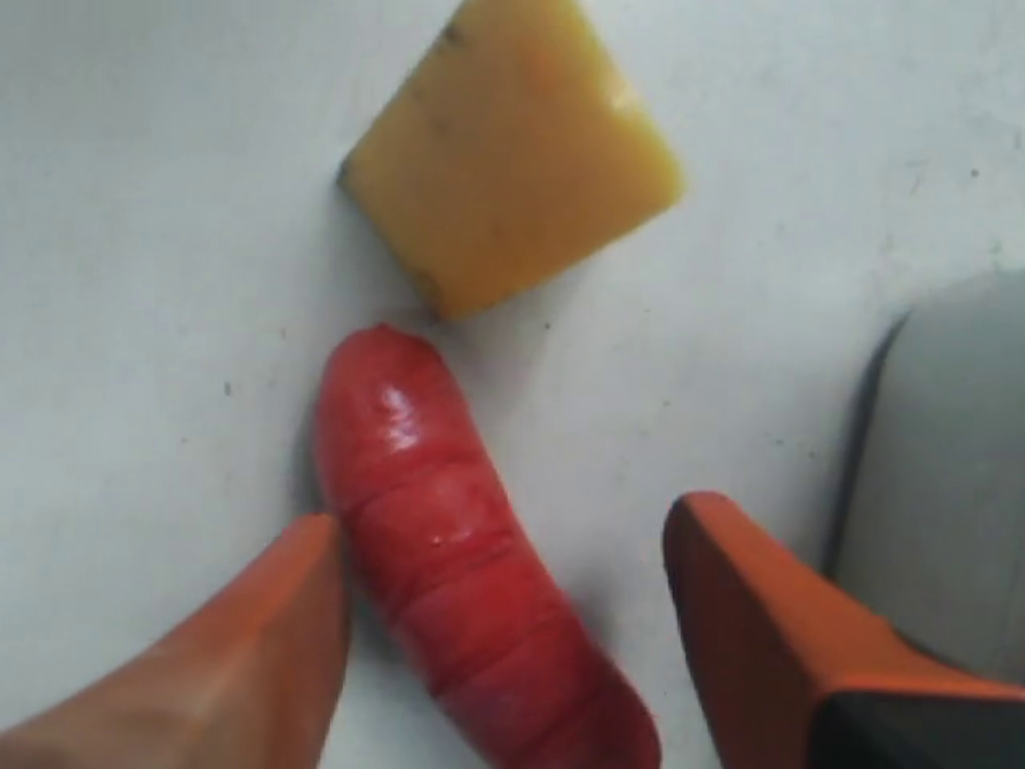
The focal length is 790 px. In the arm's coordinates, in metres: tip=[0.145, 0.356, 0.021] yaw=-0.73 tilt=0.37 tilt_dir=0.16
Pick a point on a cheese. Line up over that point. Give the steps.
Cheese: pixel (510, 152)
Going straight down, the gripper lands at: (520, 573)
Gap right in the picture ≈ -0.007 m
Gap up in the picture ≈ 0.060 m
Picture right, in the arm's axes = (cos(yaw), sin(yaw)) = (cos(-0.73), sin(-0.73)) = (0.745, -0.667)
Picture up, in the arm's axes = (-sin(yaw), cos(yaw)) = (0.667, 0.745)
Move = gap right × picture right + gap up × picture up = -0.007 × (0.745, -0.667) + 0.060 × (0.667, 0.745) = (0.035, 0.049) m
Goal = tip + move = (0.145, 0.356) + (0.035, 0.049) = (0.180, 0.405) m
Distance to move = √(0.035² + 0.049²) = 0.060 m
Lined up to begin with (within 0.02 m)? 0.060 ≥ 0.02, so no
